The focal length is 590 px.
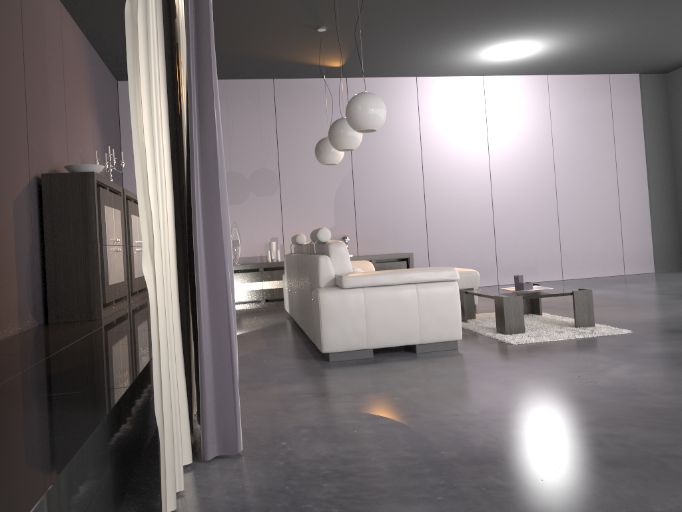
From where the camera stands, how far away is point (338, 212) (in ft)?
26.3

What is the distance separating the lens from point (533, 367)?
321 centimetres

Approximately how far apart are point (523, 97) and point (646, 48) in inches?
65.0

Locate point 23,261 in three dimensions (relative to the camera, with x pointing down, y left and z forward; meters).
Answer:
(0.23, 2.09, 3.89)

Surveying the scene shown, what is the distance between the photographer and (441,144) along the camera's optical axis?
8302 millimetres

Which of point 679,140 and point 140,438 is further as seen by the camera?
point 679,140

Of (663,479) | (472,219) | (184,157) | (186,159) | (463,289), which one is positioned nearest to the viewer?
(663,479)

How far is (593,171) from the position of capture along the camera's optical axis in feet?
28.5

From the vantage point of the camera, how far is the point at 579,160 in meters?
8.66

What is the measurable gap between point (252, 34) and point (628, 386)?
197 inches

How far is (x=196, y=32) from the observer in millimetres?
2106

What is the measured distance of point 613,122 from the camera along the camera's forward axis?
28.8 ft

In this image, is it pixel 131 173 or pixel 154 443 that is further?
pixel 131 173

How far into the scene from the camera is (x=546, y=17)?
630 centimetres

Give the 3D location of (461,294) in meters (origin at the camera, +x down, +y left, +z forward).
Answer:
(0.57, -1.02, 4.96)

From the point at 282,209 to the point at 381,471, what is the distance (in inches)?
242

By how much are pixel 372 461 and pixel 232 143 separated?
631 centimetres

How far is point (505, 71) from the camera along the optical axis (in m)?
8.30

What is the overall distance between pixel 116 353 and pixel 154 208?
4.17 feet

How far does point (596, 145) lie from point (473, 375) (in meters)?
6.70

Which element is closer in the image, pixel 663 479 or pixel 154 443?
pixel 663 479

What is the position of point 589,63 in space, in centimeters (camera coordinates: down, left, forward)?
(-226, -344, 817)

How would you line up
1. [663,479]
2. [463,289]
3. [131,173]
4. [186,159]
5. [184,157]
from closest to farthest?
1. [663,479]
2. [184,157]
3. [186,159]
4. [463,289]
5. [131,173]
